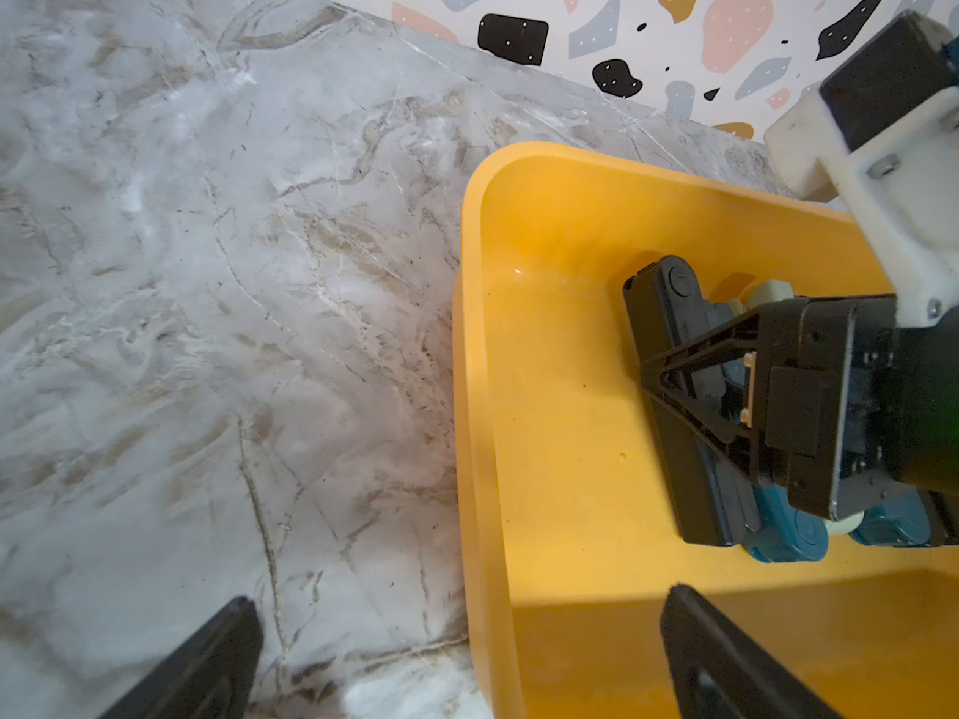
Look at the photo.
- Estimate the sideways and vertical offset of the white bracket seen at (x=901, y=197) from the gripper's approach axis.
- right 5.3 in; up 3.1 in
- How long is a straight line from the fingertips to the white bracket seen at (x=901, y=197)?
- approx 6.7 in
